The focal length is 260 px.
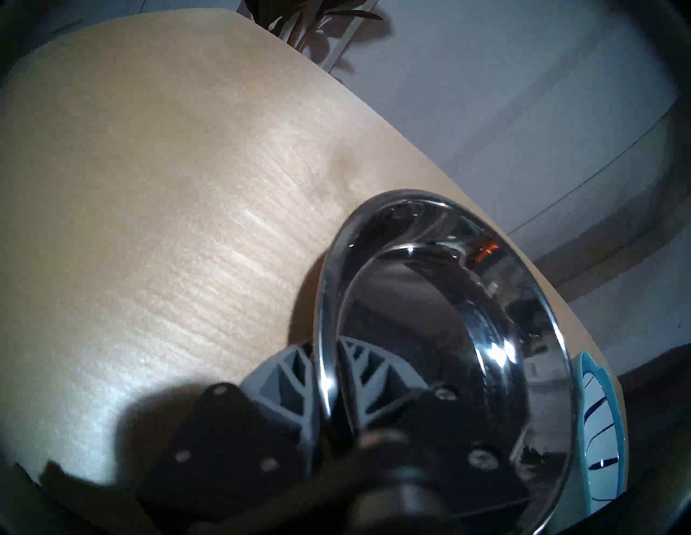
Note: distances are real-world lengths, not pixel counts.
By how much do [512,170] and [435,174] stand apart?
45.90 inches

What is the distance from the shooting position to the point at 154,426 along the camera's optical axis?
7.5cm

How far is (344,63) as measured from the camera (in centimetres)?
122.8

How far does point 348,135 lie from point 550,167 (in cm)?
137.3

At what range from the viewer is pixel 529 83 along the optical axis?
1.034 meters

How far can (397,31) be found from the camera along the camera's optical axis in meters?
1.065

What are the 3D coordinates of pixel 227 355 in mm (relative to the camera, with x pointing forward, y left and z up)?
(100, 45, -35)

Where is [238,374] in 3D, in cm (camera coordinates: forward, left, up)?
(9.9, 4.0, -4.3)

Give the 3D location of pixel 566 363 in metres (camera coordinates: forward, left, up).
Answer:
(0.170, -0.170, -0.073)

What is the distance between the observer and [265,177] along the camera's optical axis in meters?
0.161

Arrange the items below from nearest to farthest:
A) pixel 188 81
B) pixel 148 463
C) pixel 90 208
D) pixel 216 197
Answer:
pixel 148 463 < pixel 90 208 < pixel 216 197 < pixel 188 81

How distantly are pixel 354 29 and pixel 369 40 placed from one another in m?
0.089

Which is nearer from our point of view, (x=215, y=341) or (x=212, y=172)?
(x=215, y=341)

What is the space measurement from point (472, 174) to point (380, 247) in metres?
1.359

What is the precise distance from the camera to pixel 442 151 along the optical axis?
1.393m

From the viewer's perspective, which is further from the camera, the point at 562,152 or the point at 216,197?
the point at 562,152

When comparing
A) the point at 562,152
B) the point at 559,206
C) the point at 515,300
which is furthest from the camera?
the point at 559,206

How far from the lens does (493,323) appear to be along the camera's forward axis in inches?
7.96

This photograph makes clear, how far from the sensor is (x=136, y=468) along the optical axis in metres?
0.064

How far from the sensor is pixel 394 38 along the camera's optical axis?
1.094 metres

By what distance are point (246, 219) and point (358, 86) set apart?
58.10 inches

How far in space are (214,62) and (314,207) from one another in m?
0.166

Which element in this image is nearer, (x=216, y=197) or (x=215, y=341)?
(x=215, y=341)
